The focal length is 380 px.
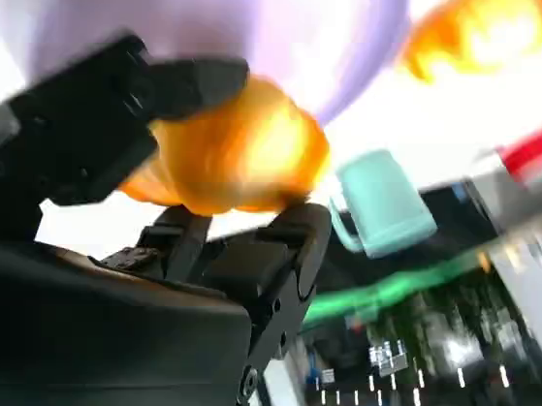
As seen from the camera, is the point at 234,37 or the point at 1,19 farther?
the point at 234,37

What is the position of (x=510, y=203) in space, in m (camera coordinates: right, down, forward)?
(1.241, 0.001, 1.999)

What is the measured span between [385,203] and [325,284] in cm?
50.1

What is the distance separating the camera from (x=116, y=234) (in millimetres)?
379

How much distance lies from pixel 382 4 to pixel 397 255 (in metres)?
0.81

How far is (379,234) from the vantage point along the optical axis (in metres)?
0.40

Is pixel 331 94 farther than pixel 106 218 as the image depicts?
No

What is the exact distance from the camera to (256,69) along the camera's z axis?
22.9 cm

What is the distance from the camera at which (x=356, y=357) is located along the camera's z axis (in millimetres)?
3304

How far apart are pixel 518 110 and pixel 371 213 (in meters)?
0.21

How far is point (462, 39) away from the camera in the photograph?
0.775 ft

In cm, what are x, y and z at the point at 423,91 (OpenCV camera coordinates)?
(13.0, -9.5, 33.1)

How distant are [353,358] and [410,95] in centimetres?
335.3

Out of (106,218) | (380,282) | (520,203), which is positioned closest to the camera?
(106,218)

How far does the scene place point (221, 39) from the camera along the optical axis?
0.20 m

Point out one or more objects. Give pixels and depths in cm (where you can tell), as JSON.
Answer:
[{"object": "plate", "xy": [239, 20], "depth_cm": 19.4}, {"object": "bun", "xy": [234, 150]}]

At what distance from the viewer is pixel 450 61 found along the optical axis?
0.808 ft

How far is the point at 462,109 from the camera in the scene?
38.8 cm
